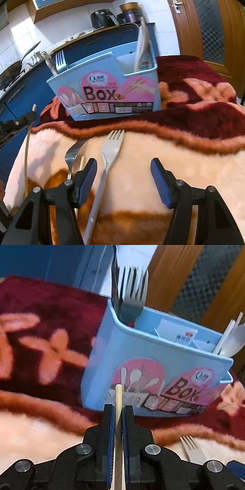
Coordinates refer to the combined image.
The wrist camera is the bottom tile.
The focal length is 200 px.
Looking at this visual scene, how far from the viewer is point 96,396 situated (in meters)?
0.204

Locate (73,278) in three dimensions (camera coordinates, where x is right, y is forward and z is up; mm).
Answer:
(-292, 1054, 525)

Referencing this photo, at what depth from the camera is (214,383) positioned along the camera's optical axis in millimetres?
224

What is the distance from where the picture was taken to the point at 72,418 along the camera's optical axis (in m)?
0.192

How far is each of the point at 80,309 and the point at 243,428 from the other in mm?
372

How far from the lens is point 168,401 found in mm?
223

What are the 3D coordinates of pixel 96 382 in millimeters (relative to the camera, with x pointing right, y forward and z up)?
(-25, 195, -15)

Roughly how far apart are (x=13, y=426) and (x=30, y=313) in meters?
0.203

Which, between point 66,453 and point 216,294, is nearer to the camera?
point 66,453

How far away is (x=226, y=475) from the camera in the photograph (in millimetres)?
59

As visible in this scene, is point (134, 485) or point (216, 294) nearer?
point (134, 485)

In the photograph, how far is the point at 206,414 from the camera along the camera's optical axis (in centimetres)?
27.8

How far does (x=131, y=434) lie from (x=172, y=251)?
138.9 centimetres

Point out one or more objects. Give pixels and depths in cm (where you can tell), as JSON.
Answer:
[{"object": "pale wooden chopstick", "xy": [118, 395]}, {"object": "blue utensil box", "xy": [156, 370], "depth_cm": 18.4}, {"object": "wooden door", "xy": [220, 253], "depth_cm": 107.3}, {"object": "white spoon", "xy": [236, 338], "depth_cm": 24.5}]

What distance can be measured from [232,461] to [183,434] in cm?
8.0

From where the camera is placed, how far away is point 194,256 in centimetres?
113.8

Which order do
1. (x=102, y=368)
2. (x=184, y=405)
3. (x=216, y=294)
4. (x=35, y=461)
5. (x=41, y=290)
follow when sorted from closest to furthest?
(x=35, y=461) → (x=102, y=368) → (x=184, y=405) → (x=41, y=290) → (x=216, y=294)

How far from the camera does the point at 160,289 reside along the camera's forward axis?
133.4 cm
